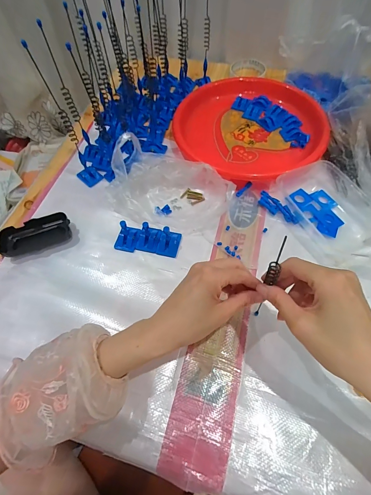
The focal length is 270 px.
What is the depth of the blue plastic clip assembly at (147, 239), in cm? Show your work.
Endpoints: (118, 234), (180, 243)
Actual span ~ 9.9 cm
Span in the image = sqrt((180 - 118)**2 + (243 - 234)**2) = 63 px
Depth = focal length * actual span / span in the image = 270 * 9.9 / 63 = 42.4 cm
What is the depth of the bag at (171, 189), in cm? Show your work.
Endpoints: (111, 158), (226, 207)
Actual span ~ 20.8 cm
Span in the image = sqrt((226 - 111)**2 + (207 - 158)**2) = 125 px
Depth = focal length * actual span / span in the image = 270 * 20.8 / 125 = 44.9 cm
